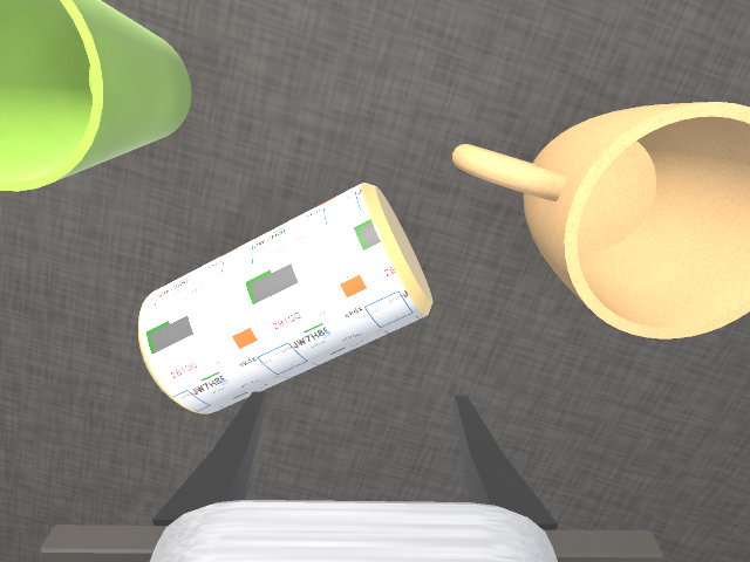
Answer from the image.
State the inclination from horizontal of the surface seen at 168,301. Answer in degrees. Around 59 deg.
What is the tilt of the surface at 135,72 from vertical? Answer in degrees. Around 7 deg.
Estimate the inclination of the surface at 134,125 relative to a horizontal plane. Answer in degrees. Around 84 deg.
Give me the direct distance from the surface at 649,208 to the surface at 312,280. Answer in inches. Around 7 inches.
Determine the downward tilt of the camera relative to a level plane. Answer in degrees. Around 71 deg.
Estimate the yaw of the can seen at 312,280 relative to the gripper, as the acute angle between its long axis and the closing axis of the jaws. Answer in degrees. Around 29 deg.
